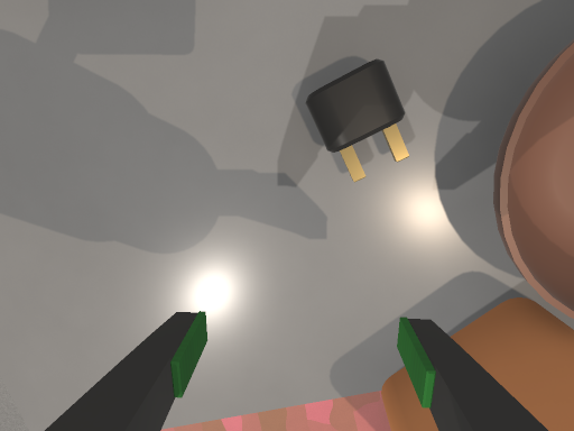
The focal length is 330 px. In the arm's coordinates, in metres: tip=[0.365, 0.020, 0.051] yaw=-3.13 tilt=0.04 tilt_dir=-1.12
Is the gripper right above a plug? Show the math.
Plug: at (358, 113)
Spot straight below the gripper: (304, 254)
Offset right in the picture ~ 0.023 m
Offset up in the picture ~ 0.074 m
Picture right, in the arm's axes = (cos(yaw), sin(yaw)) = (cos(-3.13), sin(-3.13)) = (-1.000, -0.012)
Picture up, in the arm's axes = (-sin(yaw), cos(yaw)) = (0.012, -1.000)
Move = offset right * picture right + offset up * picture up = 0.023 * (-1.000, -0.012) + 0.074 * (0.012, -1.000) = (-0.022, -0.074) m
Target = tip + move = (0.365, 0.020) + (-0.022, -0.074) = (0.343, -0.054) m
Length of the move = sqrt((-0.022)**2 + (-0.074)**2) = 0.077 m
Lined up (within 0.02 m)? 0.077 >= 0.02, so no
